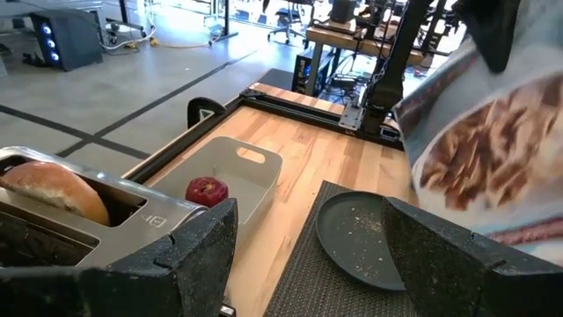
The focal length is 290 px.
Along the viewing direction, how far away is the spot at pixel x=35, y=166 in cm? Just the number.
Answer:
21.7
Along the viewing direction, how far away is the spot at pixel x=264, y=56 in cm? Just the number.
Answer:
416.2
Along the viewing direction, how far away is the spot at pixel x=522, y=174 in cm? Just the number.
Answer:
20.9
